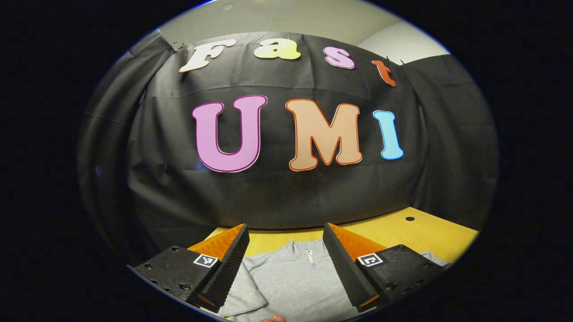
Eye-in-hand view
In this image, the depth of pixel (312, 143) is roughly 55 centimeters.
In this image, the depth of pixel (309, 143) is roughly 55 centimeters.
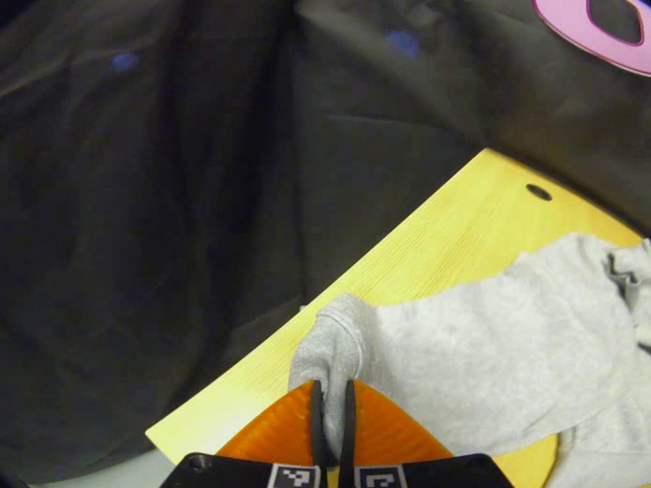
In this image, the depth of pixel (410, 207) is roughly 65 centimeters.
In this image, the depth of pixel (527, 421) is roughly 13 centimeters.
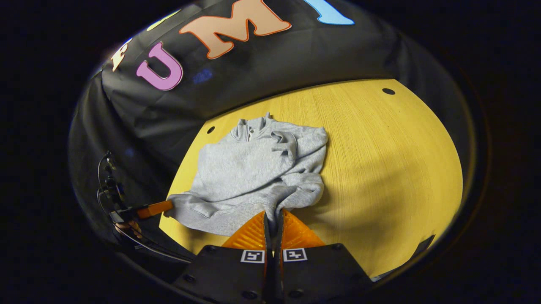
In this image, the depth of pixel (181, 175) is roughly 51 centimeters.
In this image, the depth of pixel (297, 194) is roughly 17 centimeters.
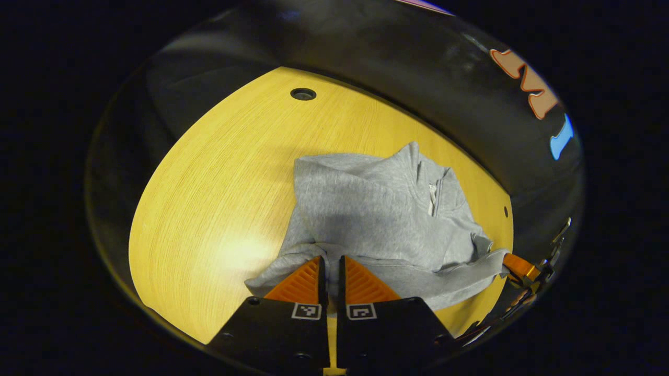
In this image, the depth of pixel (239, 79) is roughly 26 centimeters.
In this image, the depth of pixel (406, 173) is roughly 25 centimeters.
